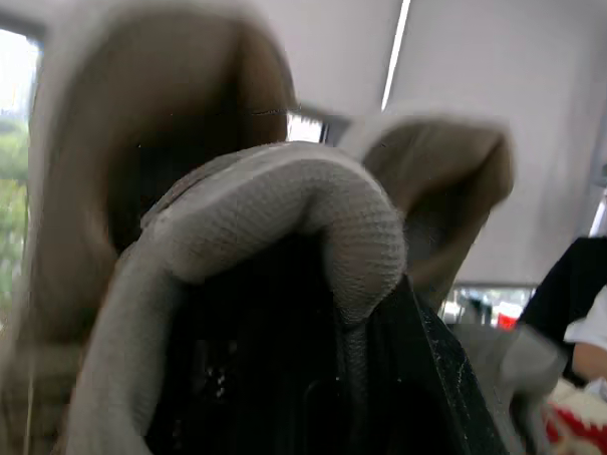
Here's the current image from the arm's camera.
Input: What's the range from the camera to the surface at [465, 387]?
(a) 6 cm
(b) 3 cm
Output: (a) 6 cm
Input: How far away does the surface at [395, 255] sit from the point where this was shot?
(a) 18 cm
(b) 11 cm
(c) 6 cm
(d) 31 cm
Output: (c) 6 cm
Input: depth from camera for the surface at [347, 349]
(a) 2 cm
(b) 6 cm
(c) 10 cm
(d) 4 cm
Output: (b) 6 cm
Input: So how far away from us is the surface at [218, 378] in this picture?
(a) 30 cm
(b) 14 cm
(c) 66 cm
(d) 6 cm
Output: (d) 6 cm
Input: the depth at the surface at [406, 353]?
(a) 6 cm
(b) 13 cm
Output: (a) 6 cm
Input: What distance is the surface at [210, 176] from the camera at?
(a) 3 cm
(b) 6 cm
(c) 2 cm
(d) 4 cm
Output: (b) 6 cm
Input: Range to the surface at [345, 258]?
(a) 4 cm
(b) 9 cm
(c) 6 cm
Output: (c) 6 cm
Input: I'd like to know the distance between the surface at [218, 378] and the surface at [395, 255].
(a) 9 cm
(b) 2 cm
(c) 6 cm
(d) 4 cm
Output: (d) 4 cm
